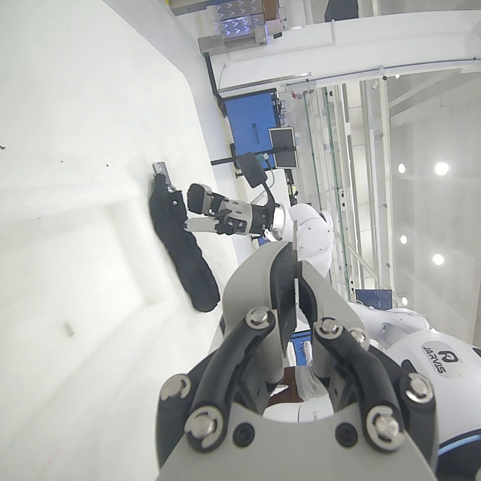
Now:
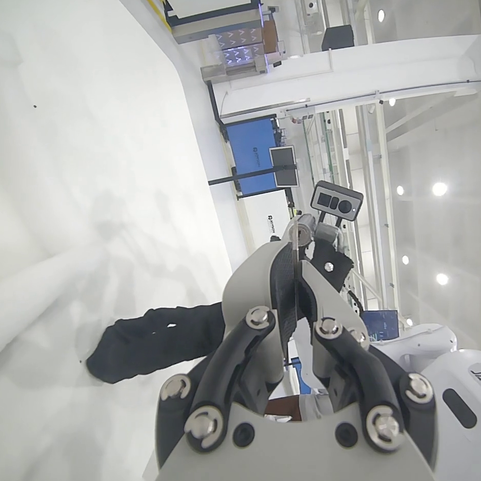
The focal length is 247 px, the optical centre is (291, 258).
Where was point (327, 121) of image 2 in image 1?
[329, 94]
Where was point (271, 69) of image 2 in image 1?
[271, 41]
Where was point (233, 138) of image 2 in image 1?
[232, 113]
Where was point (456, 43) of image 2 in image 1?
[464, 18]
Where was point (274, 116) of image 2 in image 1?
[273, 90]
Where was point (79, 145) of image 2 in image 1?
[129, 184]
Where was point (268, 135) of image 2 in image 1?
[268, 110]
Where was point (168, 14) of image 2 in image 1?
out of view
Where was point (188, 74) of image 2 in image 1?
[185, 47]
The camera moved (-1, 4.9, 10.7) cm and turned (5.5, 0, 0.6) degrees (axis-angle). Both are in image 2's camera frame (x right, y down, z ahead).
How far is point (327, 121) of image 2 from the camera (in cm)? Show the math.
Match in image 1: (329, 94)
Lens distortion: too large to triangulate
Depth: about 516.7 cm
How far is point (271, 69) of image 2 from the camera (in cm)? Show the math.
Match in image 1: (271, 41)
Lens distortion: too large to triangulate
Depth: about 382.5 cm
